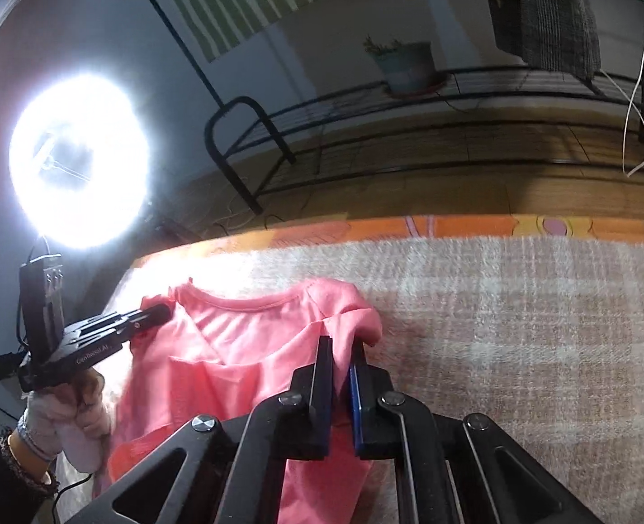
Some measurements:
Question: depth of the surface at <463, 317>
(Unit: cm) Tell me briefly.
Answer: Along the camera's viewing axis, the surface at <463, 317> is 12.9 cm out.

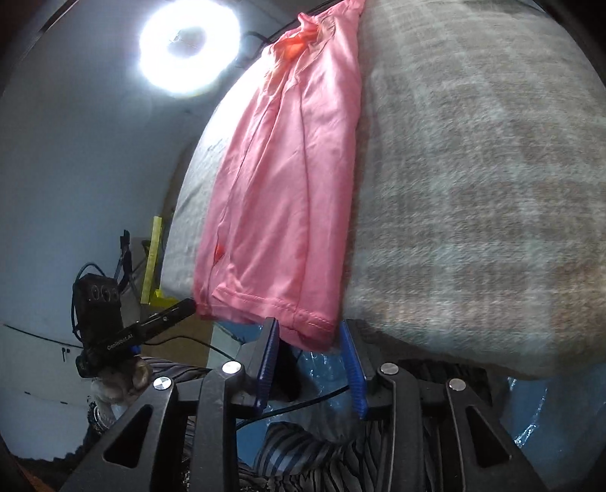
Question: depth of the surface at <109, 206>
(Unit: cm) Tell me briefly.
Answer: Along the camera's viewing axis, the surface at <109, 206> is 159.3 cm out.

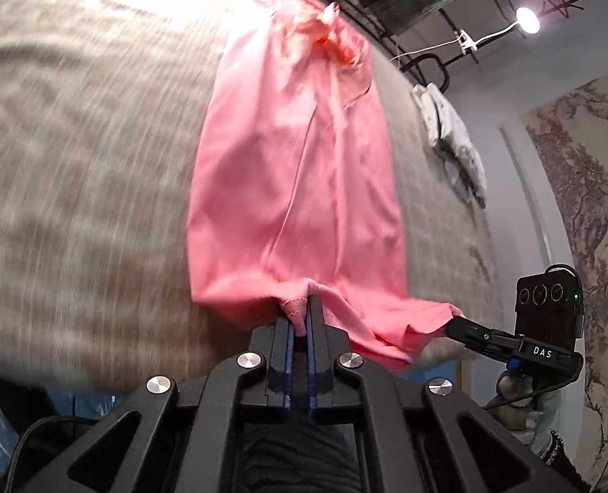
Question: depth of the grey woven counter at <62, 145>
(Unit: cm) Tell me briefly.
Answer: Along the camera's viewing axis, the grey woven counter at <62, 145> is 11.7 cm out.

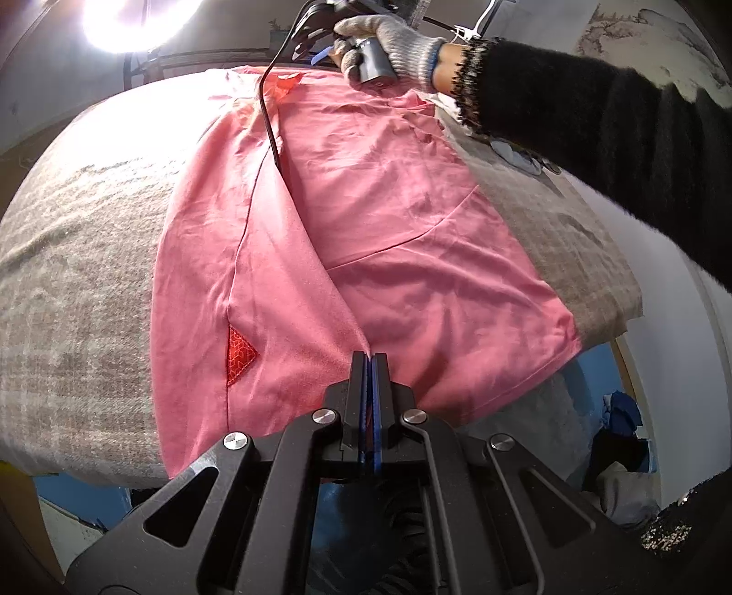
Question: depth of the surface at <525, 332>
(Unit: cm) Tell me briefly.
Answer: Along the camera's viewing axis, the surface at <525, 332> is 19.7 cm out.

